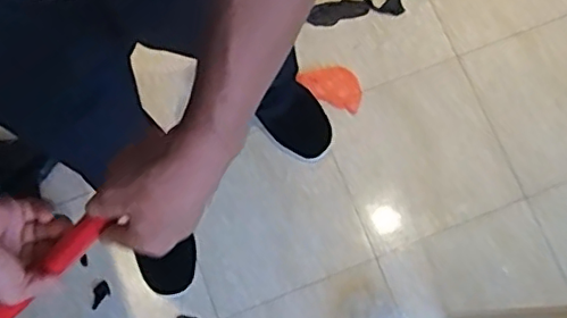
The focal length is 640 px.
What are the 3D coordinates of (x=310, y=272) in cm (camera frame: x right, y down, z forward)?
(4.7, 19.4, 109.3)

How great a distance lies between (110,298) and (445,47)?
0.760 m

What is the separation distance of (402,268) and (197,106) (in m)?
0.800

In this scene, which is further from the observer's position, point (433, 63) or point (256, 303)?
point (433, 63)

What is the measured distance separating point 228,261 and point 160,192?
0.733 metres

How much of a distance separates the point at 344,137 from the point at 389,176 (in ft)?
0.350

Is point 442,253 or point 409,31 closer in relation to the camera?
point 442,253

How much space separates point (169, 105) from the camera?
1240mm

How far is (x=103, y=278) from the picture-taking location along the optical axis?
43.37 inches

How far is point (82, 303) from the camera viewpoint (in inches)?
42.69

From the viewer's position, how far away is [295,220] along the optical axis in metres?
1.122

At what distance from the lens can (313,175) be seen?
1146mm

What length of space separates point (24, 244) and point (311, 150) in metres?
0.660

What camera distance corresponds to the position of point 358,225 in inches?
44.24

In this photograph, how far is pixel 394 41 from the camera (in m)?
1.211

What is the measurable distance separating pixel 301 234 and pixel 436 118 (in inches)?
12.92

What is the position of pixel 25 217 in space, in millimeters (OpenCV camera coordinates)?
(-215, 49, 534)

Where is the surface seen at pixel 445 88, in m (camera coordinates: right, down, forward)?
(0.302, -0.132, 1.181)

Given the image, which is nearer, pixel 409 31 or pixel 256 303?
pixel 256 303

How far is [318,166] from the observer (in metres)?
1.151

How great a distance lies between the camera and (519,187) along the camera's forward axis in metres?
1.119
